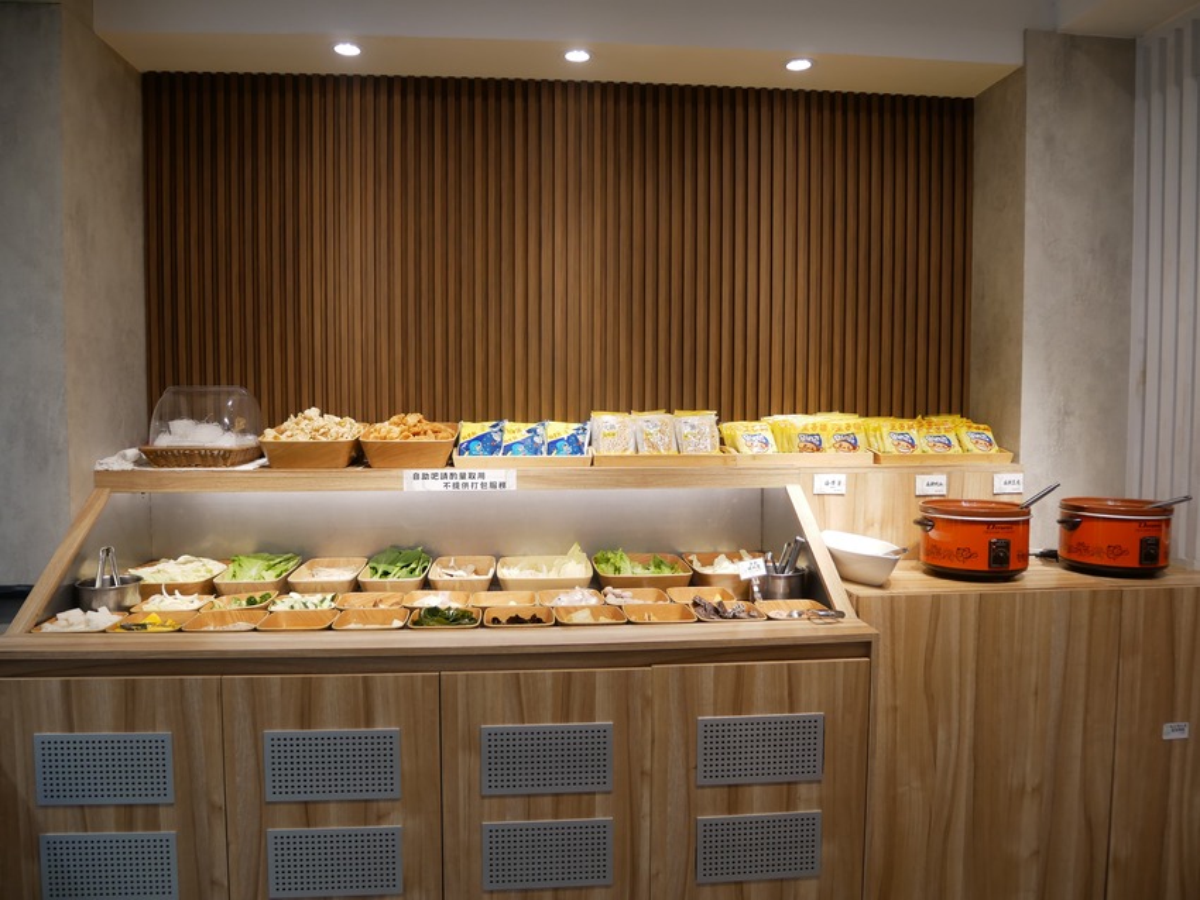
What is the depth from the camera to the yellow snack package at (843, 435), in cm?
285.9
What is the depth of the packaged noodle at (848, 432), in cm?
285.9
